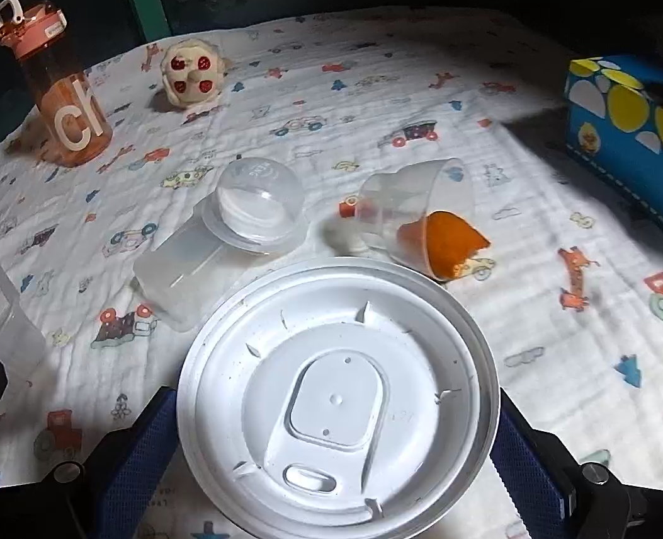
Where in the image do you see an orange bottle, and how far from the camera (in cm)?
(63, 98), 33.3 cm

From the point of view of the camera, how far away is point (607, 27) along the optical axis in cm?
39.5

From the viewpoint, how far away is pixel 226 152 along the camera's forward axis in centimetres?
33.6

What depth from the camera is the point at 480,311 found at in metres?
0.191

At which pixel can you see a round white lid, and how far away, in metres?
(328, 355), 0.122 metres

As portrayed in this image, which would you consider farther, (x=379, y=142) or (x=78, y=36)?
(x=78, y=36)

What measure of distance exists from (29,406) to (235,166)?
0.209 meters

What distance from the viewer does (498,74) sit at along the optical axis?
38.9 centimetres

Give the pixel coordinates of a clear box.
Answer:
(177, 273)

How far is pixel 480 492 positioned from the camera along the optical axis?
0.428 feet

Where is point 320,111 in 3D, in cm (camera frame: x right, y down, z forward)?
(-1.0, -15.5, 36.1)

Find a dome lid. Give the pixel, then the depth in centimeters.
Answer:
[259,198], 21.8 centimeters

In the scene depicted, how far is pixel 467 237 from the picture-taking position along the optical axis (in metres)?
0.199

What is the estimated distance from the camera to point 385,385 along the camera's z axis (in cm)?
11.5

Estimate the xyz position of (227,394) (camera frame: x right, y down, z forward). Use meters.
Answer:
(-0.032, 0.038, 0.111)

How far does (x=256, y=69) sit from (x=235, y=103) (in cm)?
11.4

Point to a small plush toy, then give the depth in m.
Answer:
[193, 72], 0.383 m

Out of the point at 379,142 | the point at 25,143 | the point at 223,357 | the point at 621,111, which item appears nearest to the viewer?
the point at 223,357

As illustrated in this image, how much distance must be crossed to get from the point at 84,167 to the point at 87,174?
0.102 feet

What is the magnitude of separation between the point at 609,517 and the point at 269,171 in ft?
0.730

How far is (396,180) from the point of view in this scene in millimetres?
193

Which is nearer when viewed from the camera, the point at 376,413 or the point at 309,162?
the point at 376,413
